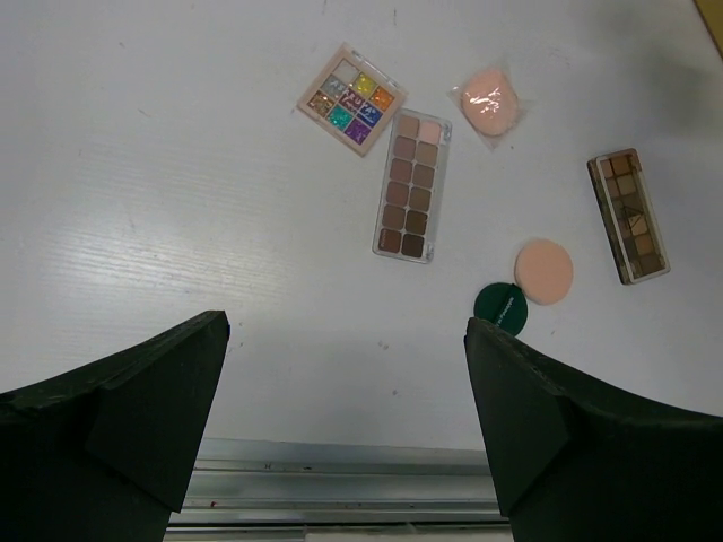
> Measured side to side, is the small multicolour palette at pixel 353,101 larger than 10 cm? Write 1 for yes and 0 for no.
0
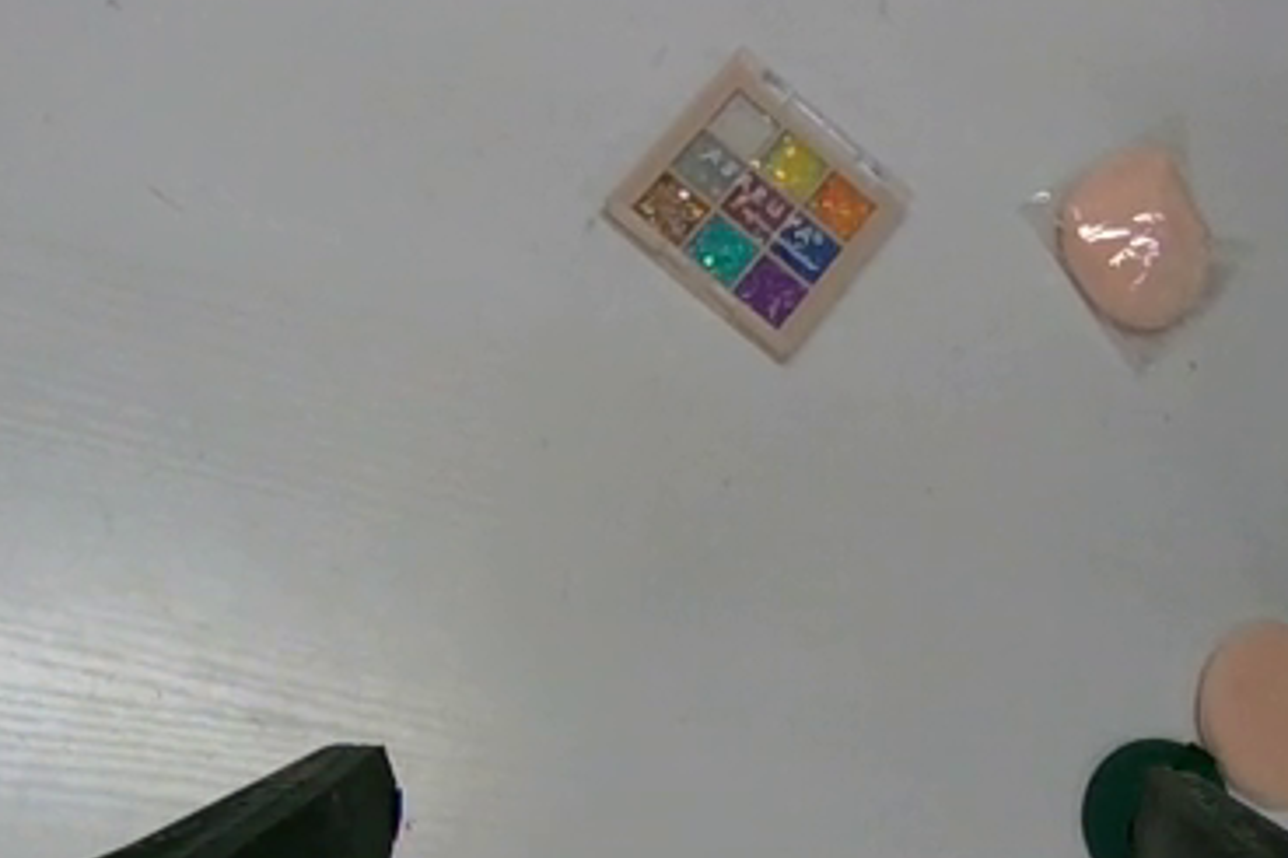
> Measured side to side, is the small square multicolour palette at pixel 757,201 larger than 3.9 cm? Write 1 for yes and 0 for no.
1
